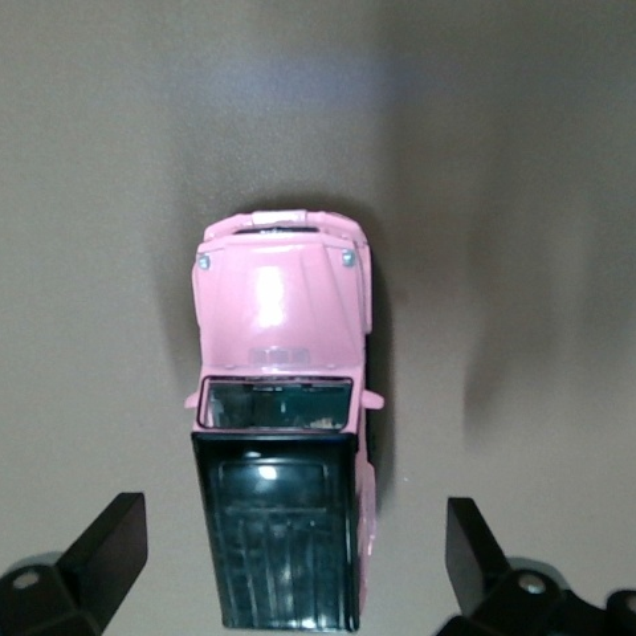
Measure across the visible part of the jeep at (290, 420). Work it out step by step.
True size ≈ 4.7 cm
Opposite edges: (194, 417), (364, 423)
Size in the image = sqrt((364 - 194)^2 + (423 - 417)^2) = 170 px
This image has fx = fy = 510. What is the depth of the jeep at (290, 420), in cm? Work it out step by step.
Distance from the camera = focal length * true size / size in the image = 510 * 4.7 / 170 = 14.1 cm
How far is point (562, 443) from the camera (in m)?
0.180
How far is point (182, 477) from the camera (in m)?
0.201
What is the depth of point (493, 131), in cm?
14.5
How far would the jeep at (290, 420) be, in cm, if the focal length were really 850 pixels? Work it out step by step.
Distance from the camera = focal length * true size / size in the image = 850 * 4.7 / 170 = 23.5 cm
